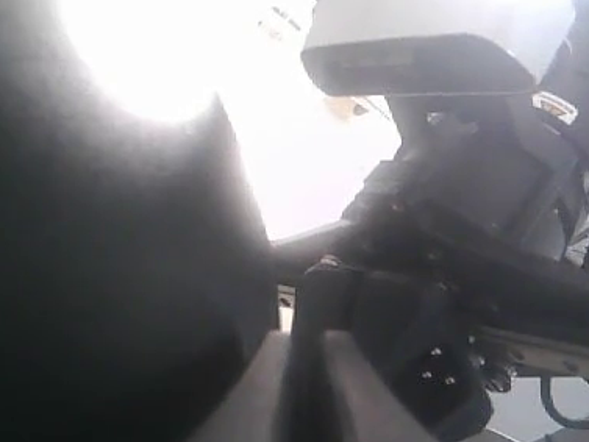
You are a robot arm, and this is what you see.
which one closer to camera, point [282, 428] or point [303, 408]? point [282, 428]
Estimate the camera's range to point [339, 350]. approx. 107 millimetres
Find the distance between point [292, 130] and the camera. approx. 1133 millimetres
